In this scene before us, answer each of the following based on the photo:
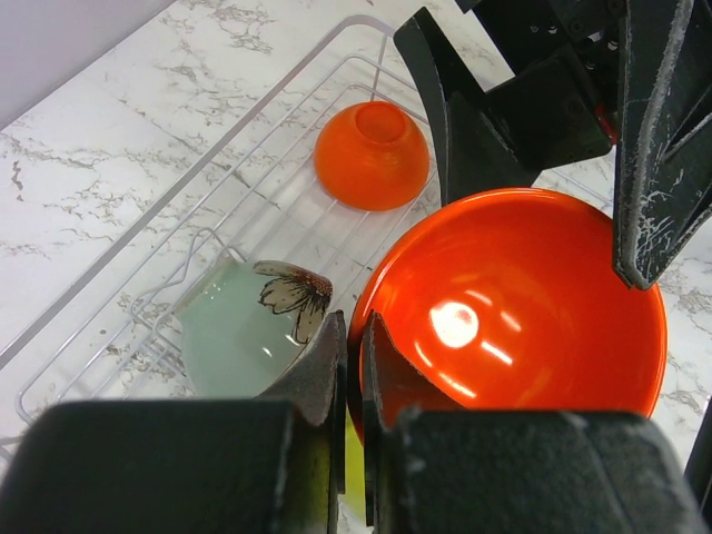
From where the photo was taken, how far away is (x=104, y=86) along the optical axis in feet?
1.511

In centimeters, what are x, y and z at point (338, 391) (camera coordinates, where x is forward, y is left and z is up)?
(8.4, 0.5, -2.4)

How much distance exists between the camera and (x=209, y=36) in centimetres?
49.7

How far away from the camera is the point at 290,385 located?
86mm

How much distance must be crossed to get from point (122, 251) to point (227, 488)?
0.425 meters

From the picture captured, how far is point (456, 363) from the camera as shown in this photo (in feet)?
0.579

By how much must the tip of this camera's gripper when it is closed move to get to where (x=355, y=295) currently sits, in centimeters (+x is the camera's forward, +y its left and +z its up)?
(25.1, 0.5, -0.6)

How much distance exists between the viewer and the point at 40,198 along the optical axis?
41.0cm

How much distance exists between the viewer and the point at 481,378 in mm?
177

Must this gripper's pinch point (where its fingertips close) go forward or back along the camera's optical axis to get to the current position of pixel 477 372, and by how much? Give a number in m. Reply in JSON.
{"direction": "forward", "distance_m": 0.028}

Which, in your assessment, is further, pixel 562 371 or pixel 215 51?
pixel 215 51

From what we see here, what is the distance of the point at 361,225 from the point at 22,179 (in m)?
0.328

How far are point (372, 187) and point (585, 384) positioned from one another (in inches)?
10.18

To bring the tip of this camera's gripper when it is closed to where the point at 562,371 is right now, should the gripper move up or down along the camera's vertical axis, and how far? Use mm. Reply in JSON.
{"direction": "down", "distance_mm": 22}

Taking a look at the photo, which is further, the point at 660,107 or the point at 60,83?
the point at 60,83

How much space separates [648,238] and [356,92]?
419mm

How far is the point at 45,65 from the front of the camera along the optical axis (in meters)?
0.436

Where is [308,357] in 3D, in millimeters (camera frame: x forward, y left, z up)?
(103, 13, -21)

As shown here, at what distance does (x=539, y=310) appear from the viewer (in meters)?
0.172

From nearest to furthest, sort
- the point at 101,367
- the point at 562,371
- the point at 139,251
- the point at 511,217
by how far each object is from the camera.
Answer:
1. the point at 511,217
2. the point at 562,371
3. the point at 101,367
4. the point at 139,251

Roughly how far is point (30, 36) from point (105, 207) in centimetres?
17.7

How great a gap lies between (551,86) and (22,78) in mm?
493

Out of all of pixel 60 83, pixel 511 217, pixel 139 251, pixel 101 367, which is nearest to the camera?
pixel 511 217

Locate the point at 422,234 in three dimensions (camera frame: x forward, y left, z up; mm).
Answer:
(132, -18, 10)

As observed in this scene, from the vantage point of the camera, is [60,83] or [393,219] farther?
[60,83]

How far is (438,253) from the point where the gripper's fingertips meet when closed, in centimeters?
4.0

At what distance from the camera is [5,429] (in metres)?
0.338
